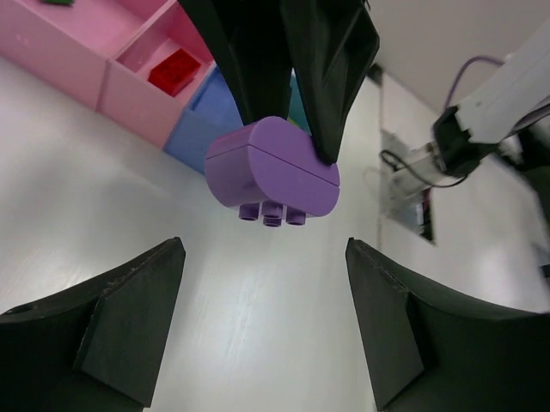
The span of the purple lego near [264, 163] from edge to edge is 5.0 centimeters.
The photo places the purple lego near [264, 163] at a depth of 13.8 centimeters.
